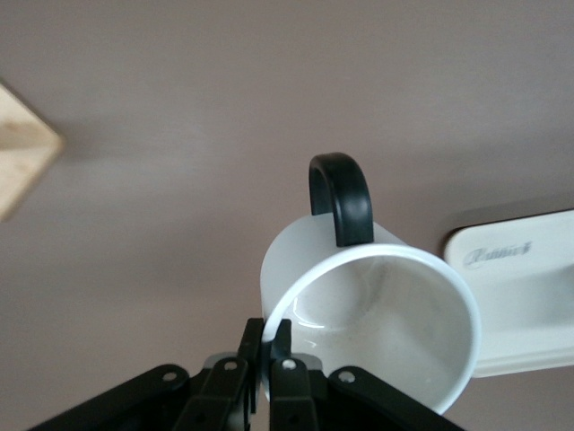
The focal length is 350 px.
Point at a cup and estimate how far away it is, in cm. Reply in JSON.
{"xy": [371, 303], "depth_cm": 21.8}
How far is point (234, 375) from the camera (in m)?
0.11
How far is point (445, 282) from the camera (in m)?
0.15
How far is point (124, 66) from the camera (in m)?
0.44
